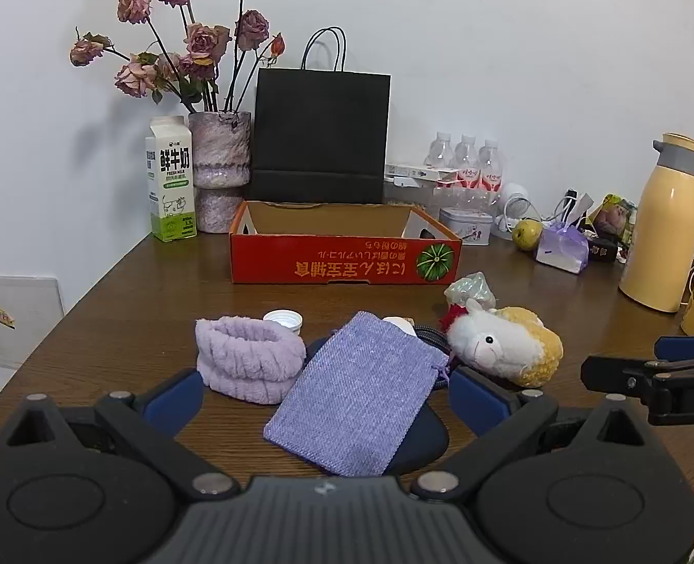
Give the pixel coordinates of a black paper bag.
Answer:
[319, 135]

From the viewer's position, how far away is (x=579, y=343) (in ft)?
1.390

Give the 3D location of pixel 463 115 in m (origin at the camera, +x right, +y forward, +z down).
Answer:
(0.276, 0.809, -0.385)

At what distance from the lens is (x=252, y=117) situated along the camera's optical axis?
0.750 meters

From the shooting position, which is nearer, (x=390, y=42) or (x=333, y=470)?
(x=333, y=470)

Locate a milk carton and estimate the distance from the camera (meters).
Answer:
(171,179), 0.629 meters

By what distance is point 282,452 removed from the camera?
9.92 inches

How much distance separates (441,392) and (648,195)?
550mm

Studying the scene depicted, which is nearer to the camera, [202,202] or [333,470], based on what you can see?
[333,470]

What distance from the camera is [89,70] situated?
64.0 cm

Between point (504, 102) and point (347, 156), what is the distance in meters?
0.442

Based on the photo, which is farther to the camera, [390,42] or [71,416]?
[390,42]

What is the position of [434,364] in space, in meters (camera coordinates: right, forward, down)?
(0.070, 0.299, 0.066)

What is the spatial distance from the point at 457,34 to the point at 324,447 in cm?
88.2

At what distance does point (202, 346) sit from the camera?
0.961 feet

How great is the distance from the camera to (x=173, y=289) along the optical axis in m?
0.483

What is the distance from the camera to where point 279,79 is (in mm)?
638

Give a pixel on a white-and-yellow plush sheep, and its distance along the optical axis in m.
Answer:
(505, 342), 0.304 m

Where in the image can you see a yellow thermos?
(671, 226)

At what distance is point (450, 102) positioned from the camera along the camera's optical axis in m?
0.794

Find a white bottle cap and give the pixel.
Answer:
(282, 320)

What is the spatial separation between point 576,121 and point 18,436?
114.7cm

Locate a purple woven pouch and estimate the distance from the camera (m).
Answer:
(359, 396), 0.268 m
